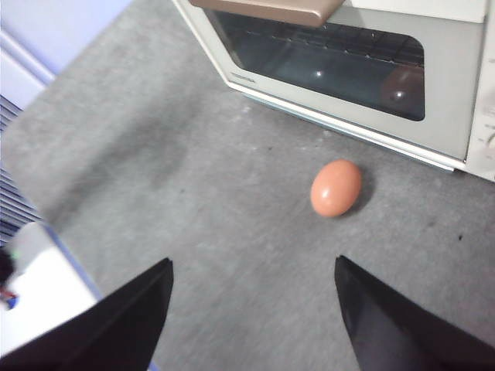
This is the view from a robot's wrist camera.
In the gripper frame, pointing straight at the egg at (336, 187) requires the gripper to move down.
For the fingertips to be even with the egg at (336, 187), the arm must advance 19.3 cm.
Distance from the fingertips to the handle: 16.4 cm.
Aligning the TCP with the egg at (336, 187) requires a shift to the right.
